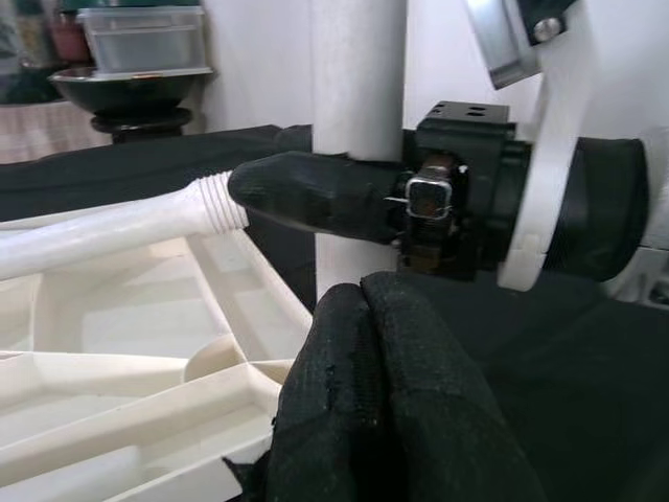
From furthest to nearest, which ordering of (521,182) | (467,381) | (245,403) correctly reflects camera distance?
(245,403), (521,182), (467,381)

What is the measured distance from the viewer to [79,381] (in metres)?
0.216

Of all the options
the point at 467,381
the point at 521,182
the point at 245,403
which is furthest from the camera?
the point at 245,403

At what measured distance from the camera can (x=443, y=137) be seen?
12.5 cm

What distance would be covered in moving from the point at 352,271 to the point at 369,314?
8.8 centimetres

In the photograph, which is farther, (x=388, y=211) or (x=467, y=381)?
(x=388, y=211)

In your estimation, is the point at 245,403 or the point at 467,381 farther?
the point at 245,403

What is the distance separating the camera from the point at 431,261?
0.437 feet

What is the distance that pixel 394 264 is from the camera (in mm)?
168

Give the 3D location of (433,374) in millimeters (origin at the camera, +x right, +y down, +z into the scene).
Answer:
(13, 18, 62)

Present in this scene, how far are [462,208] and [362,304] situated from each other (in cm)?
6.0

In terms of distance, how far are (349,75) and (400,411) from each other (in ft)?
0.358

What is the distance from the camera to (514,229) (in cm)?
12.4

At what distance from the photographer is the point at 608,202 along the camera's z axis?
0.122 m

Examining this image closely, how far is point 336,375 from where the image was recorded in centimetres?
6.3

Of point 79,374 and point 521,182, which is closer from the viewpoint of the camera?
point 521,182

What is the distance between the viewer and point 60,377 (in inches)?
8.51

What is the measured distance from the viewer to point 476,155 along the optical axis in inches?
4.83

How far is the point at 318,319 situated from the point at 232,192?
0.283 feet

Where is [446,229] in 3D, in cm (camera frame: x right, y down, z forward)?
(3.1, -0.6, 12.6)

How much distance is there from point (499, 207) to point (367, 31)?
0.066 m

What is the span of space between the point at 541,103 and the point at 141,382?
0.688 feet

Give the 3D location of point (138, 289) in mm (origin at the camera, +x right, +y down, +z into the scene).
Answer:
(-145, 27, 306)
